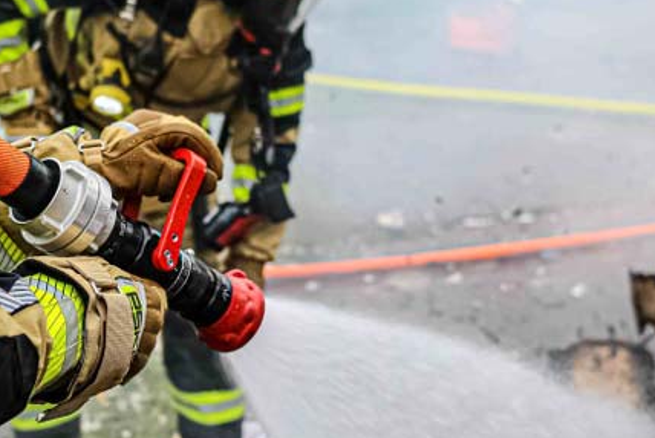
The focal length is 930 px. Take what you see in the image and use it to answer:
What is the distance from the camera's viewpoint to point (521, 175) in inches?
253

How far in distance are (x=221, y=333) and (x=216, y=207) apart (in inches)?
72.9

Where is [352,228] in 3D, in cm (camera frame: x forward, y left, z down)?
(576, -15, 6)

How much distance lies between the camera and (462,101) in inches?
333

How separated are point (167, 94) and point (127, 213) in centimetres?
159

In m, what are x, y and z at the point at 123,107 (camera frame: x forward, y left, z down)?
(3.13, 0.69, -0.38)

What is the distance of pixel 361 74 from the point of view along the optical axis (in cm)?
999

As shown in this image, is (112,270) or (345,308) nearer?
(112,270)

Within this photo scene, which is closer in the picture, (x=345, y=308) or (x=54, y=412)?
(x=54, y=412)

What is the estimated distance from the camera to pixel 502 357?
13.2 feet

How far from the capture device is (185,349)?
322 cm

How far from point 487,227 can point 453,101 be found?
3083mm

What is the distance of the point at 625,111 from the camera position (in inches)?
300

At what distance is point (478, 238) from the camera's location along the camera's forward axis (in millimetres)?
5491

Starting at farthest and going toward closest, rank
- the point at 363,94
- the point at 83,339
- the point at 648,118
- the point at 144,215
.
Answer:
the point at 363,94
the point at 648,118
the point at 144,215
the point at 83,339

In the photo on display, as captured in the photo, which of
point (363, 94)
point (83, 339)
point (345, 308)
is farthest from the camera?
point (363, 94)

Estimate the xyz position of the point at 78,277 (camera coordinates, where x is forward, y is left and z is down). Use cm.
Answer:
(140, 37, 9)

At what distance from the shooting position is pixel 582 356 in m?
3.50

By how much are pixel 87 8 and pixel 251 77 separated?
62 cm

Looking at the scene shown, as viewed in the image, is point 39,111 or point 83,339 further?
point 39,111

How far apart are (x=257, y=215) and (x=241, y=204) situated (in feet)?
0.23

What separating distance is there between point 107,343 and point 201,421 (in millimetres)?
1914

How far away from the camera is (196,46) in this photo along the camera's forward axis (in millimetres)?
3195
